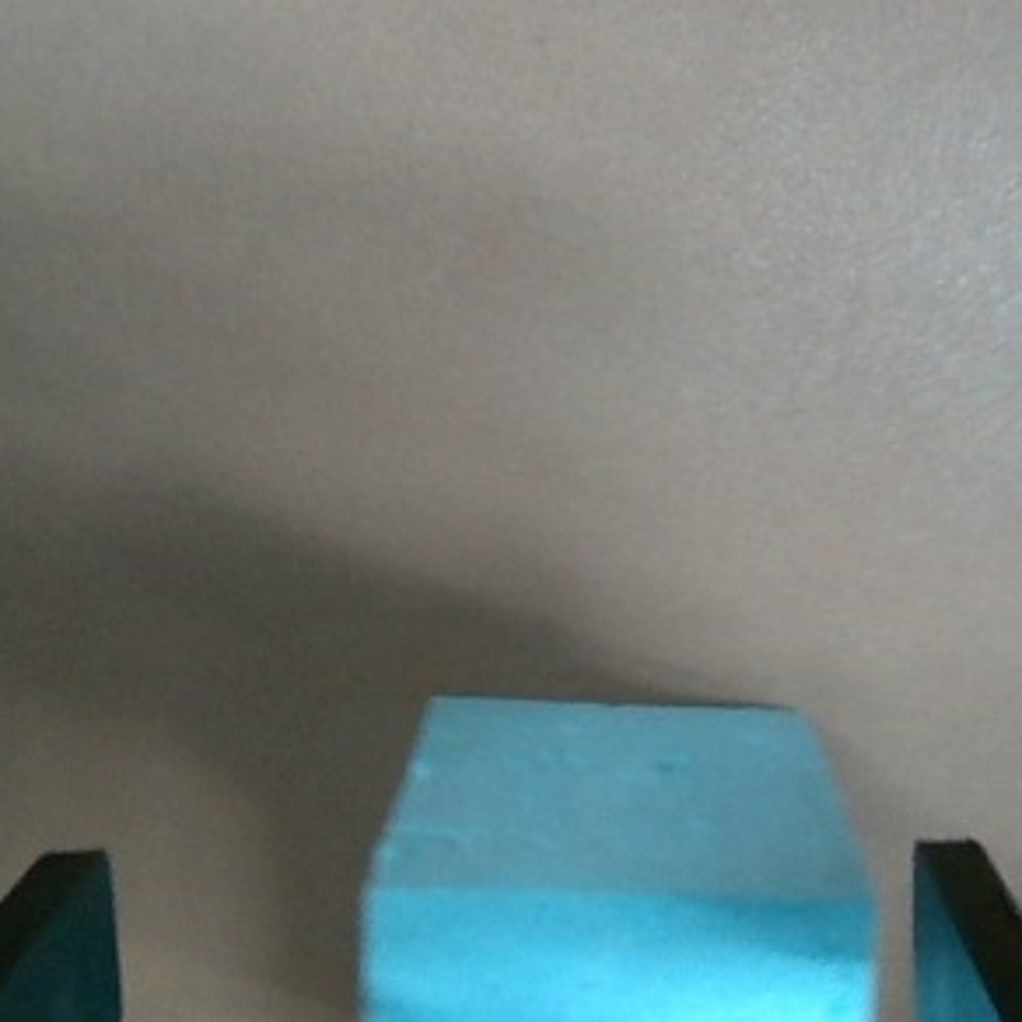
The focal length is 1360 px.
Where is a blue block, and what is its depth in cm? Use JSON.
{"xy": [617, 897], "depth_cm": 15.8}
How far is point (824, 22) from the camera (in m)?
0.20
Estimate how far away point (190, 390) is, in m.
0.21
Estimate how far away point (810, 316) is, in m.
0.21
